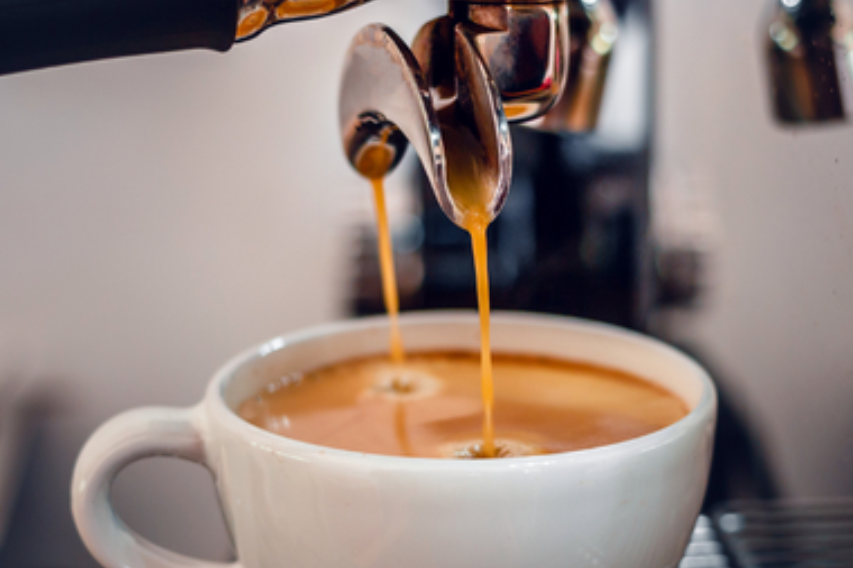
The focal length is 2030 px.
Q1. I'd like to know the distance between the white ceramic cup at pixel [423, 524] and the white cup rim at pixel [447, 463]. [inches]
A1. 0.5 inches.

Q2. Now determine: pixel [322, 373] or the white ceramic cup at pixel [423, 524], which is farther from the camera?
A2. Pixel [322, 373].

Q3. Who's closer to the camera, pixel [133, 353] or pixel [353, 436]?
A3. Pixel [353, 436].

Q4. Give me the depth of the white cup rim at pixel [447, 463]. [inches]
A4. 14.1 inches.

